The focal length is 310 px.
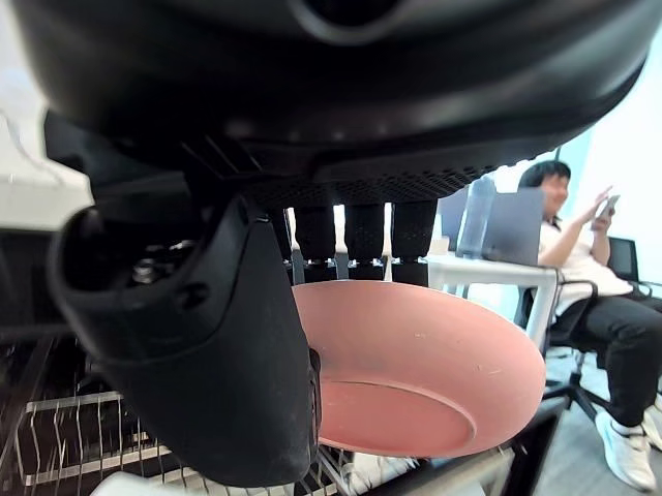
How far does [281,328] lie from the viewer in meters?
0.074

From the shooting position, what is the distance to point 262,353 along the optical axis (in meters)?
0.067

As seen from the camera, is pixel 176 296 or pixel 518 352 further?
pixel 518 352

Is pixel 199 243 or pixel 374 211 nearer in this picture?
pixel 199 243

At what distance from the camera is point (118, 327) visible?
4.9 centimetres

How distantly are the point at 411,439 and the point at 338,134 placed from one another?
17.5cm

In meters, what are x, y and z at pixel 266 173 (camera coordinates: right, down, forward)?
(-0.012, -0.017, 0.061)

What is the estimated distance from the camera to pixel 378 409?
0.556ft

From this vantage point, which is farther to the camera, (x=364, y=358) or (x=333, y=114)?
(x=364, y=358)

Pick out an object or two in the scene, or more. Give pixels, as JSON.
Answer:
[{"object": "pink plate", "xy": [414, 377]}]

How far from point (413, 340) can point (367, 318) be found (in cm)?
1.8

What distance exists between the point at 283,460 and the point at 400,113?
0.292ft

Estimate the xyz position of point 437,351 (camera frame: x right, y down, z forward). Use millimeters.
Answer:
(39, 33, 112)

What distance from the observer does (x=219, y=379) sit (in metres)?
0.061

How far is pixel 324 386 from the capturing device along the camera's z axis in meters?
0.157

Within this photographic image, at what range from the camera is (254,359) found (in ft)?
0.214

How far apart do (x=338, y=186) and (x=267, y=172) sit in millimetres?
23

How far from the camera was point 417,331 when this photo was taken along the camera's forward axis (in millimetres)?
111
